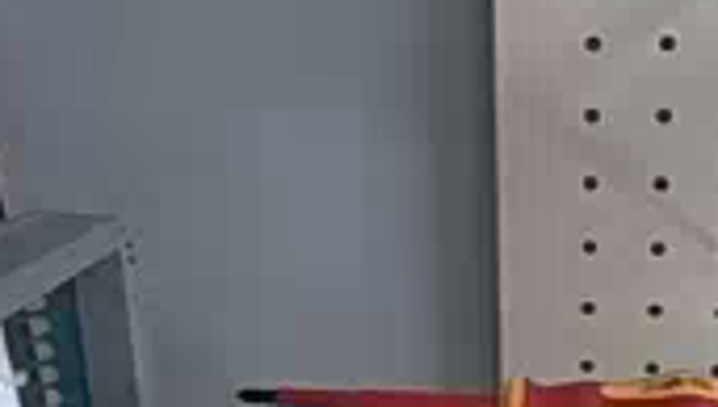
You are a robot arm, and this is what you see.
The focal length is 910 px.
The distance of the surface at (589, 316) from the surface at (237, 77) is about 0.20 metres.
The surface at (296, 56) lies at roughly 0.42 metres from the camera.
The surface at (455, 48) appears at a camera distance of 0.40 metres.
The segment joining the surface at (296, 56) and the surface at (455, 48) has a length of 0.07 metres.
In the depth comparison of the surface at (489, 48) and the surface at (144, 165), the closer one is the surface at (489, 48).
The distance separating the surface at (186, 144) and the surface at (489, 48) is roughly 0.15 metres.
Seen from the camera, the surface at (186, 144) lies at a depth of 0.45 metres.
